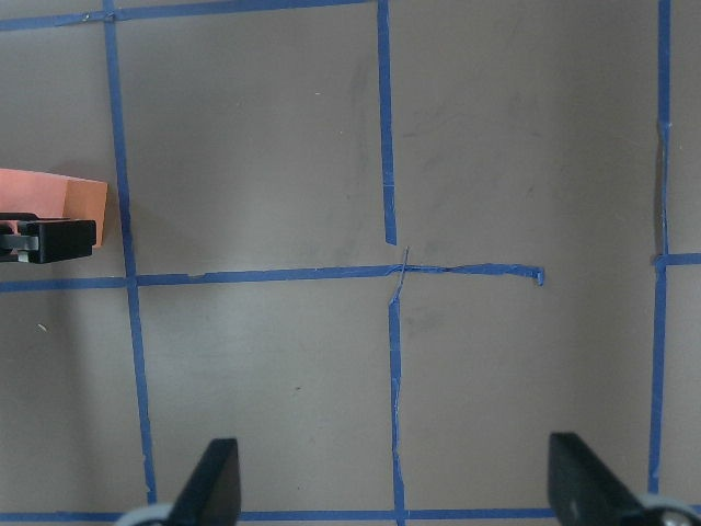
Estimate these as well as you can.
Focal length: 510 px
distance from camera to pixel x=656, y=455?
469 millimeters from the camera.

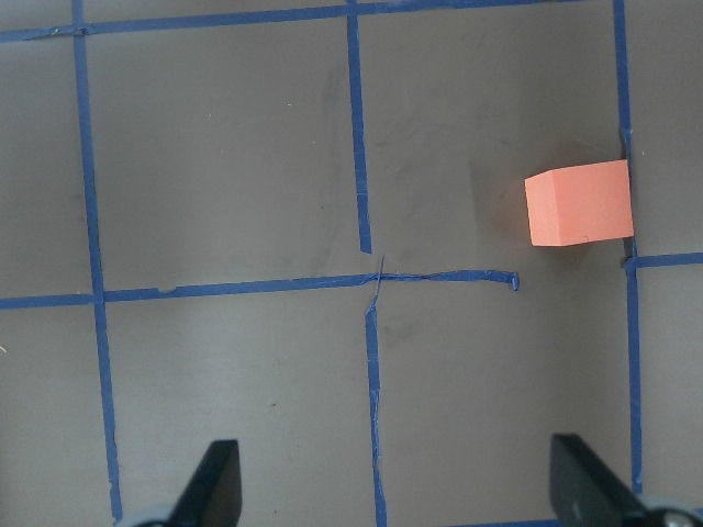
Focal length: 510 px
distance from camera to pixel x=208, y=468?
128 millimeters from the camera.

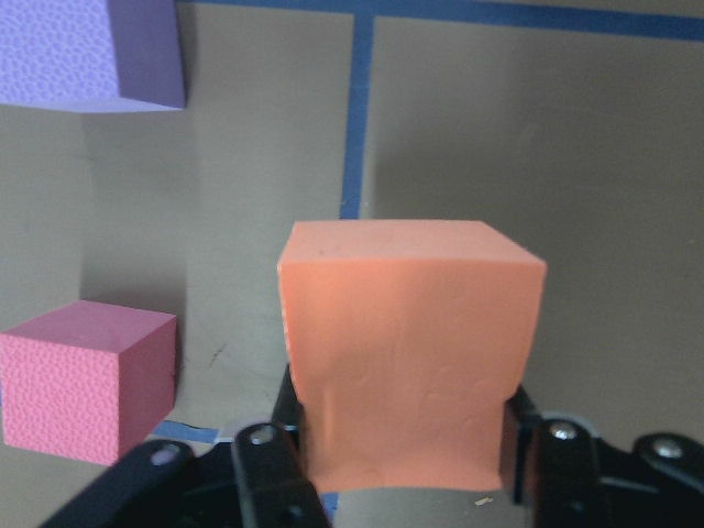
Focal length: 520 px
distance from camera to pixel x=614, y=470?
104 millimeters from the camera.

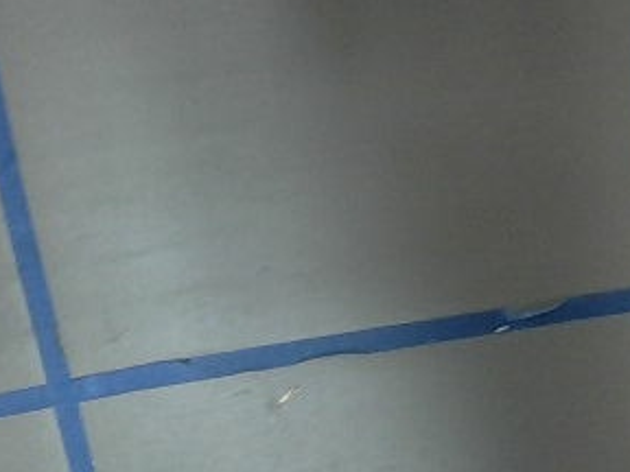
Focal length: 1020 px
distance from camera to pixel x=114, y=400?
401 millimeters from the camera.

